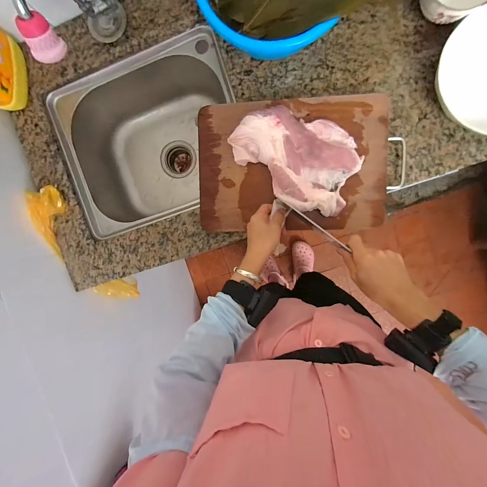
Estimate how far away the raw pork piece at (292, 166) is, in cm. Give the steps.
Endpoints: (239, 122), (358, 171)
Actual size ≈ 24.5 cm
Size in the image = √((358 - 239)² + (171 - 122)²) = 129 px
Focal length ≈ 250 px
Distance from the camera = focal length × actual size / size in the image = 250 × 24.5 / 129 = 47.5 cm
